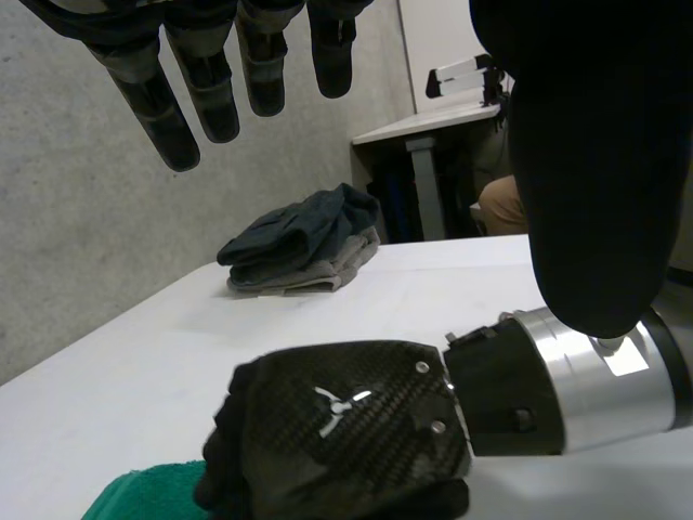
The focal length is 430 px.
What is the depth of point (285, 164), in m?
1.324
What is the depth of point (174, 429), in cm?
41.4
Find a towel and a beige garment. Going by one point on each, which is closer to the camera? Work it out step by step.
Towel: pixel (323, 275), depth: about 64.5 cm
Beige garment: pixel (499, 199), depth: about 127.9 cm
Comparison: 64.5 < 127.9
Answer: towel
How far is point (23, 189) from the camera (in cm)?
65.6
